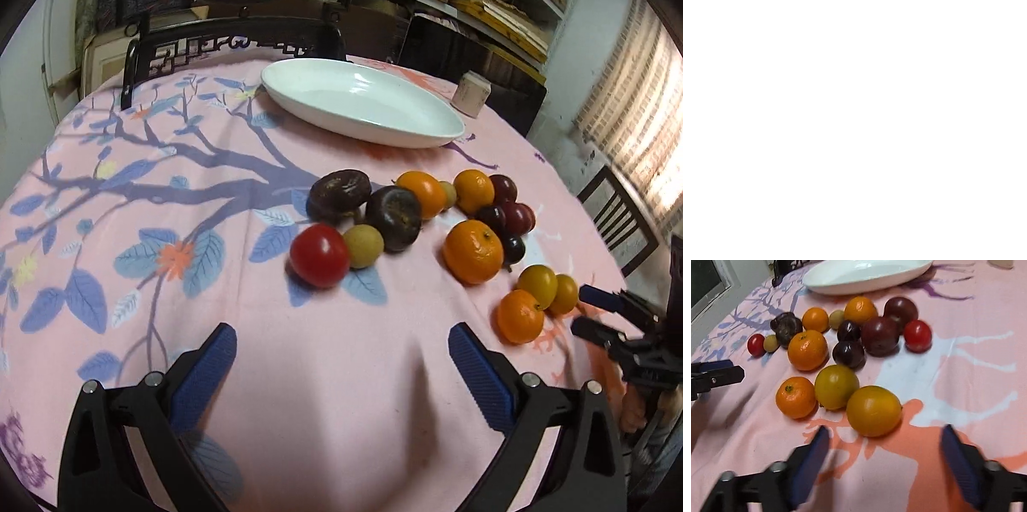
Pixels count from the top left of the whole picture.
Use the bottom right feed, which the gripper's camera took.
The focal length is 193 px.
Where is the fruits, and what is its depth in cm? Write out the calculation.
Position in the image: (839, 349)
Opposite edges: (834, 347), (866, 360)
Span in the image = √((866 − 834)² + (360 − 347)²) = 35 px
Actual span ≈ 3.3 cm
Depth = focal length × actual span ÷ span in the image = 193 × 3.3 ÷ 35 = 18.2 cm
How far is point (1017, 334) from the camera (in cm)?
18.0
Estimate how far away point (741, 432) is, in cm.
15.5
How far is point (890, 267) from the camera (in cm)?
34.1
